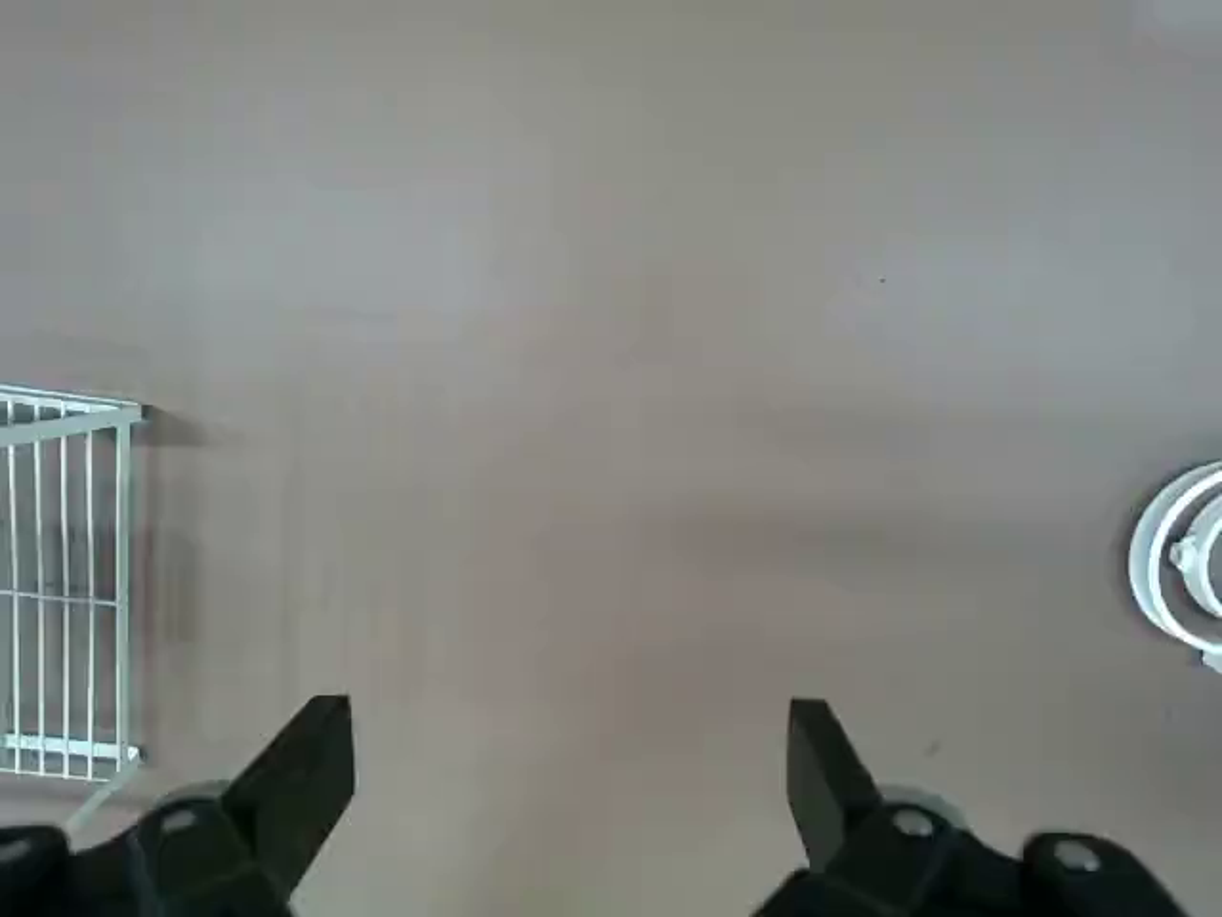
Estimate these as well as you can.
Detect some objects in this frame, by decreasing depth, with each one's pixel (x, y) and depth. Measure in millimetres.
- white round plastic object: [1148, 543], 586 mm
- white wire rack: [67, 459], 574 mm

